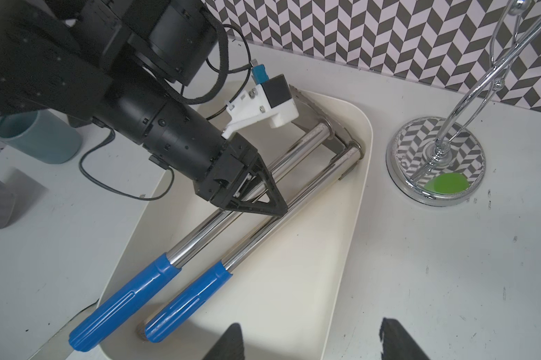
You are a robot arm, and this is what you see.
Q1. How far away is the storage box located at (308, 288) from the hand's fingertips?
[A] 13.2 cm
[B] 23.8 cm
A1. [B] 23.8 cm

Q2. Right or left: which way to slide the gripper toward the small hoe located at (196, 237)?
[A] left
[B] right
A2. [A] left

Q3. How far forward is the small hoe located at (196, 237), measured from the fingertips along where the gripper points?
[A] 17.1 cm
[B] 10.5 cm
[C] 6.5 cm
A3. [A] 17.1 cm

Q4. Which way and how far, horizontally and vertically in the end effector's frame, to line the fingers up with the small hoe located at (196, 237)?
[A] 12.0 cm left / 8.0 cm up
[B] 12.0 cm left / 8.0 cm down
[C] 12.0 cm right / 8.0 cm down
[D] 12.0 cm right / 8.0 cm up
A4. [B] 12.0 cm left / 8.0 cm down

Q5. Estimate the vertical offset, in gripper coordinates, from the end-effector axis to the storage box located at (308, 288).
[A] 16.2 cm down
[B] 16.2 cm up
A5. [A] 16.2 cm down

